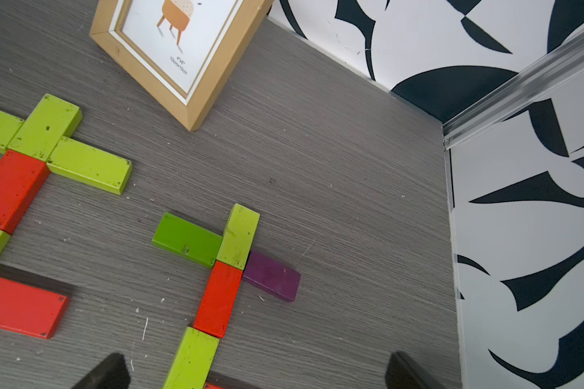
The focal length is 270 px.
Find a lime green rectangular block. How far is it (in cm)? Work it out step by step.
Position in the image: (52, 122)
Opposite edges: (27, 155), (67, 102)
Apparent size = sqrt((67 - 27)**2 + (155 - 102)**2) = 66 px
Real size ~ 5.7 cm
Depth = focal length * real size / apparent size = 270 * 5.7 / 66 = 23.3 cm
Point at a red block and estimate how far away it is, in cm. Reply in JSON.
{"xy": [9, 305], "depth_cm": 19.3}
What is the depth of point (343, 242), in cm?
33.0
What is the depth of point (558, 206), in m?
0.354
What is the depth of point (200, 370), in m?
0.221
